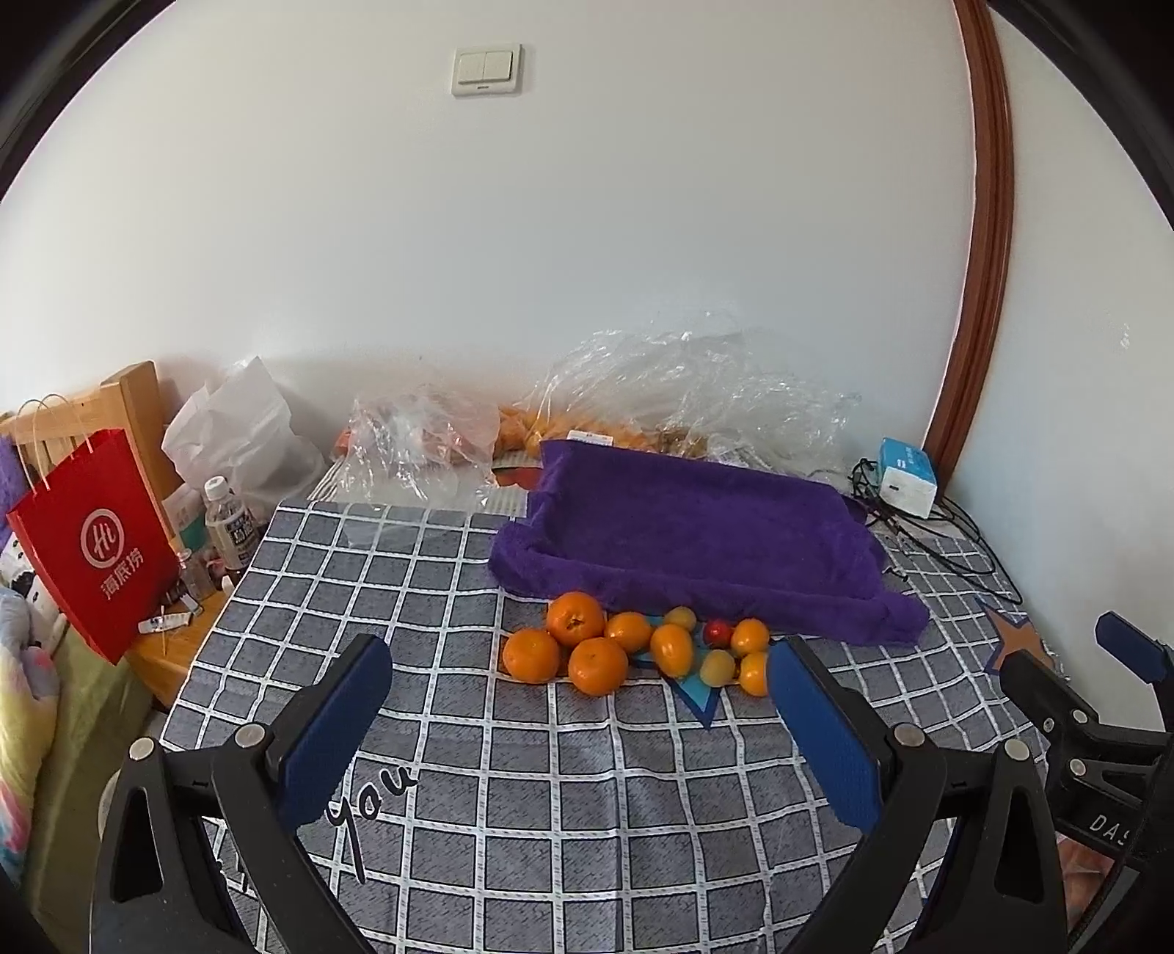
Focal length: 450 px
**If the bottle near <230, 525> gets picked up only if it is not farther from the camera than the big orange near <596, 667>, does the bottle near <230, 525> get picked up?**
no

**Turned a quarter turn clockwise, would the bottle near <230, 525> sit above the big orange near <596, 667> in the picture?**
yes

**After trading the spots of the big orange near <596, 667> and the bottle near <230, 525>, which way would the bottle near <230, 525> have moved in the picture, left or right?**
right

